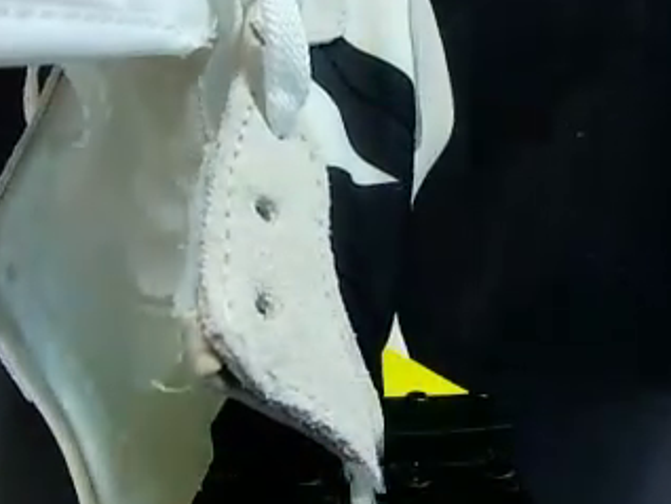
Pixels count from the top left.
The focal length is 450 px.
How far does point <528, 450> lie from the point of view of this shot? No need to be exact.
~21 centimetres.

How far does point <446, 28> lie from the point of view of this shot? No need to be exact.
~20 centimetres.

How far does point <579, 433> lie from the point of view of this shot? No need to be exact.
~21 centimetres.

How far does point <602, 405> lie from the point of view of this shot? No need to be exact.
~21 centimetres.

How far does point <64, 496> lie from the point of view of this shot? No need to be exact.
~24 centimetres.

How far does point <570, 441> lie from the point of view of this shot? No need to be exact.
~21 centimetres.

